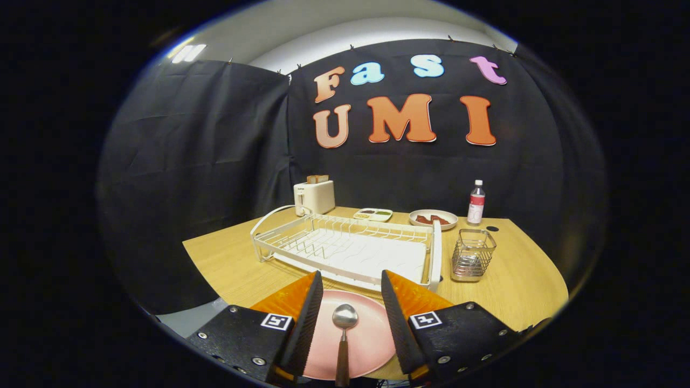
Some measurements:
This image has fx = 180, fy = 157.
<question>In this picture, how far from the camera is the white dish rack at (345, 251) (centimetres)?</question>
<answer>40.1 centimetres</answer>
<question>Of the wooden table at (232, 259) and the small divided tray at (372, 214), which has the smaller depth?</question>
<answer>The wooden table</answer>
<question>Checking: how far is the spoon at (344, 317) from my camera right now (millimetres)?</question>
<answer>190 millimetres</answer>
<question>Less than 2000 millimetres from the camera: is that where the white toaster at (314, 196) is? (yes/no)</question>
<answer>Yes</answer>
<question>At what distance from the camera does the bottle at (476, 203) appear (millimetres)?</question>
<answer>509 millimetres</answer>
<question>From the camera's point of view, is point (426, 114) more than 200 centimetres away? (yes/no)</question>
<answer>No</answer>
